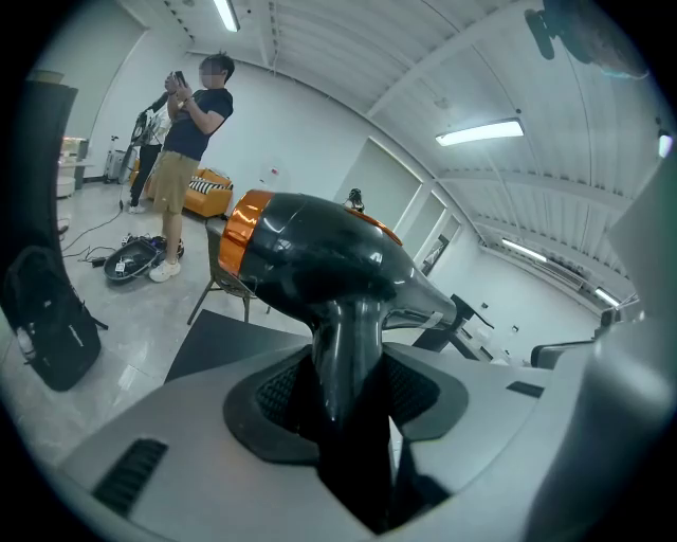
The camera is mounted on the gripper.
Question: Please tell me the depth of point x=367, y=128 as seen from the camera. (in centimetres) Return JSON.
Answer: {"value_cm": 222.3}

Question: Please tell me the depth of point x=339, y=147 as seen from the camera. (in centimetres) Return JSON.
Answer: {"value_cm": 227.3}

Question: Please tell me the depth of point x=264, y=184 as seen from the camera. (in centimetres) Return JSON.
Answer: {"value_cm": 205.8}

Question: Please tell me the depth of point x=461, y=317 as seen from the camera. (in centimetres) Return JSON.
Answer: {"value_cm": 24.7}

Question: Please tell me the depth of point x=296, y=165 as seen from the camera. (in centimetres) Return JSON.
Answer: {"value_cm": 222.8}

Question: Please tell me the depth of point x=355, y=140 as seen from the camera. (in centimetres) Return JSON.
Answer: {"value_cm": 228.1}

